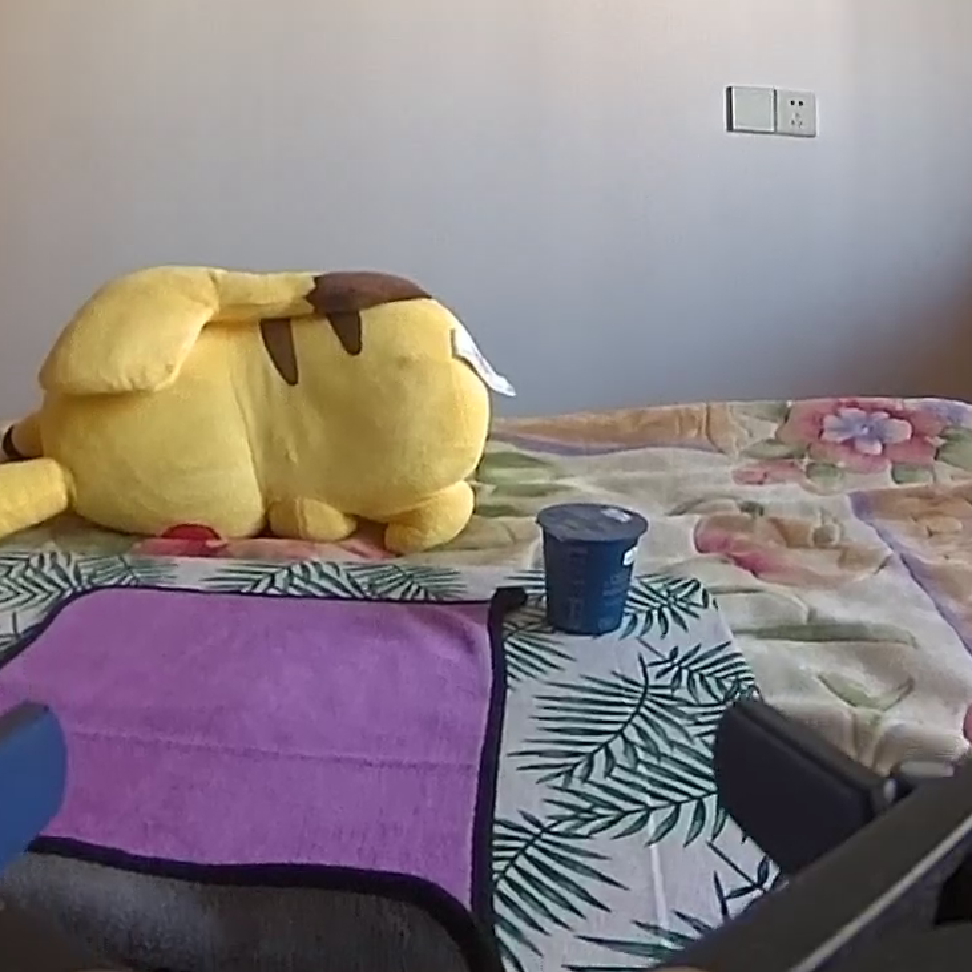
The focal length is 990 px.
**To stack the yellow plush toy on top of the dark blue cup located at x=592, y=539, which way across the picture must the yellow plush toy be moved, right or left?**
right

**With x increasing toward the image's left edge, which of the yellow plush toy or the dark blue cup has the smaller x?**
the dark blue cup

